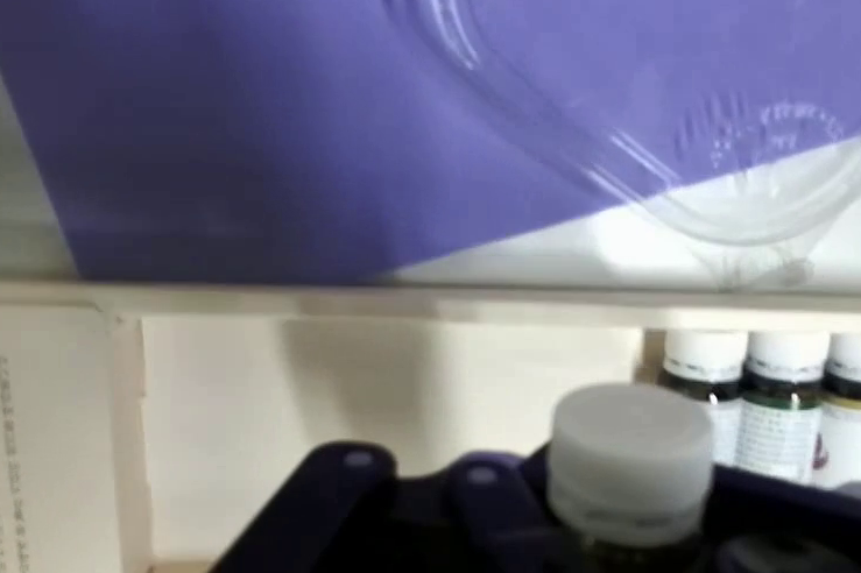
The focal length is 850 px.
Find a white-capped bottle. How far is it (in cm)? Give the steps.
Position in the image: (789, 353)
Edge pixels: (743, 400), (820, 408)
Size in pixels = √((820 - 743)² + (408 - 400)²) = 77 px
True size ≈ 2.2 cm
Distance from the camera = focal length × true size / size in pixels = 850 × 2.2 / 77 = 24.3 cm
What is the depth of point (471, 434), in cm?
25.4
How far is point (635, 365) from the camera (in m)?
0.25
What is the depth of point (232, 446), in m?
0.25
